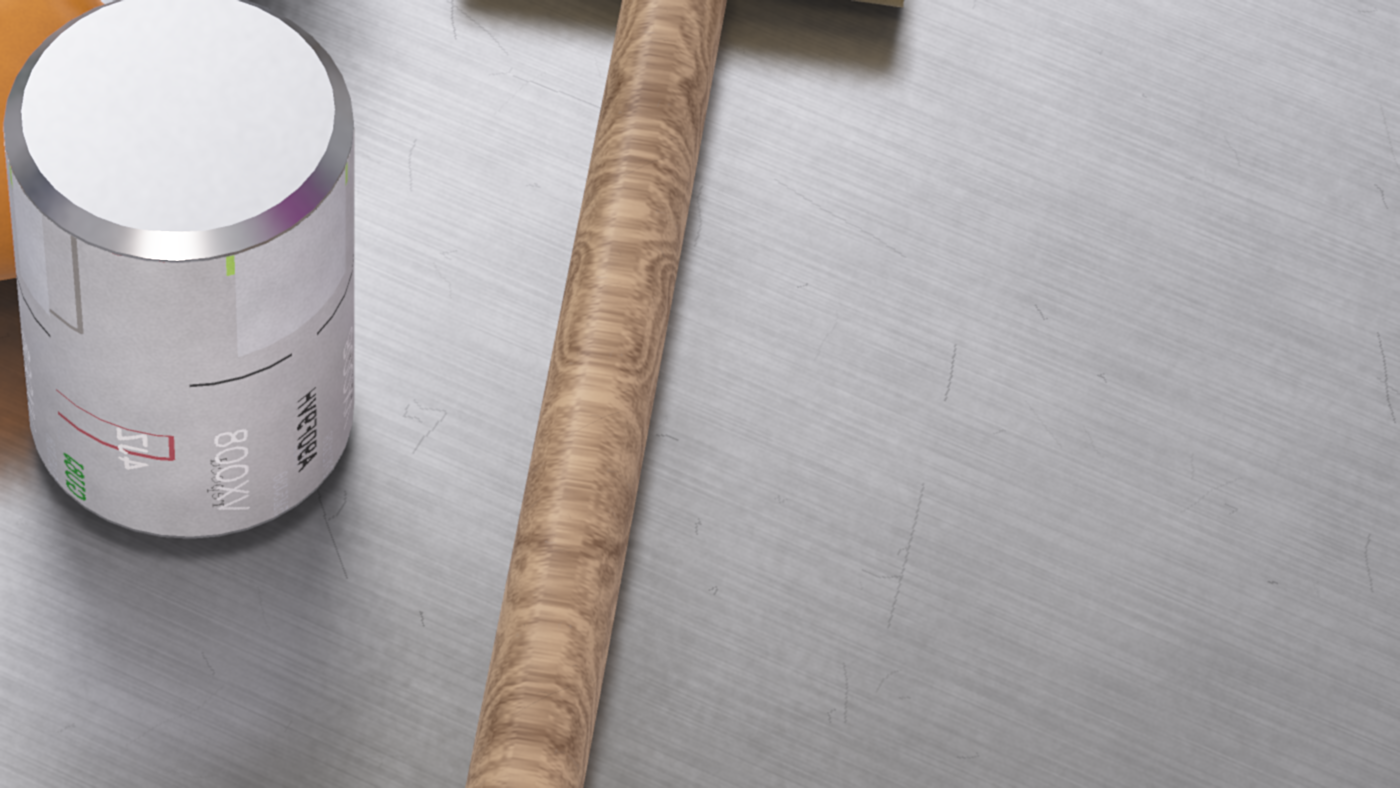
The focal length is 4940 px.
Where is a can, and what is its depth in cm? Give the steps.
Location: (184, 262)
Edge pixels: (16, 270), (353, 268)
Span in pixels = sqrt((353 - 16)^2 + (270 - 268)^2) = 337 px
Physical span ≈ 7.2 cm
Depth = focal length * physical span / span in pixels = 4940 * 7.2 / 337 = 105.5 cm
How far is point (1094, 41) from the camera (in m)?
1.22
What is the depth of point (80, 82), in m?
1.05
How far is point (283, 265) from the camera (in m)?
1.04
